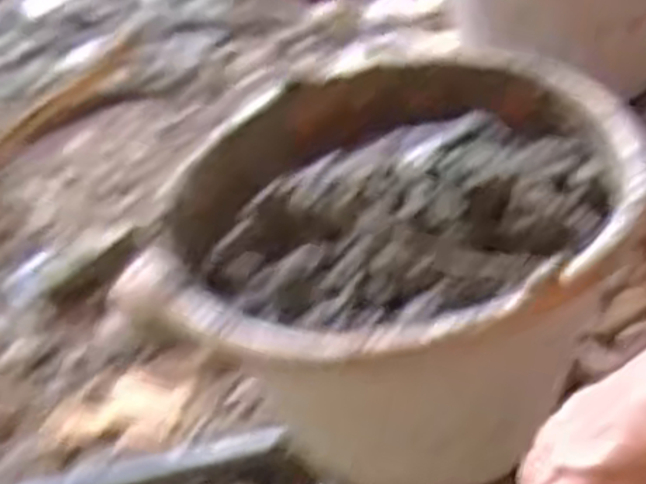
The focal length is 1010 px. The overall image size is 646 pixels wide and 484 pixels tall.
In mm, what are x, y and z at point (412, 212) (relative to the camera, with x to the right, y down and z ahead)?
(50, -16, 567)

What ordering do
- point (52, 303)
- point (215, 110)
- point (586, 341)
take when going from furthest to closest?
point (215, 110), point (52, 303), point (586, 341)

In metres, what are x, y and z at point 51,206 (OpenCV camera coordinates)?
(-0.235, -0.028, 0.914)

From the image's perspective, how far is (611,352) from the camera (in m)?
0.731

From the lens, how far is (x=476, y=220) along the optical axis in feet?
1.874

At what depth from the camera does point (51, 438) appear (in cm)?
71.8

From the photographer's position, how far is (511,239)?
1.887ft

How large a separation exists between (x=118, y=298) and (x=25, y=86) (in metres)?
0.357

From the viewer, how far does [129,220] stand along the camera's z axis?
87.1cm

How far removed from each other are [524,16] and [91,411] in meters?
0.516

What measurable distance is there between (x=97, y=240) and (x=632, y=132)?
18.08 inches

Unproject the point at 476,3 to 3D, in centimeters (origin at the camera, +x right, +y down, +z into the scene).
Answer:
(14.0, -21.3, 92.9)

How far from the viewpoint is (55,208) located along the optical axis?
0.912 meters

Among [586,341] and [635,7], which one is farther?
[635,7]

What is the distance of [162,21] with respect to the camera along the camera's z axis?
1126 millimetres

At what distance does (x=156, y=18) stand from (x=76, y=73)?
113mm

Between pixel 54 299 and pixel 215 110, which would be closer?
pixel 54 299

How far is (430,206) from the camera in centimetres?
56.9

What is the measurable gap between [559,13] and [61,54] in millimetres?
524

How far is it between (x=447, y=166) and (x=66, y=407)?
35.0 cm

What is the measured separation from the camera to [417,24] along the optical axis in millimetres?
1073

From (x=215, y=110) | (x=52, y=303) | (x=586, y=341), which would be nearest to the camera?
(x=586, y=341)

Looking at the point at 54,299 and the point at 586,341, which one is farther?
the point at 54,299
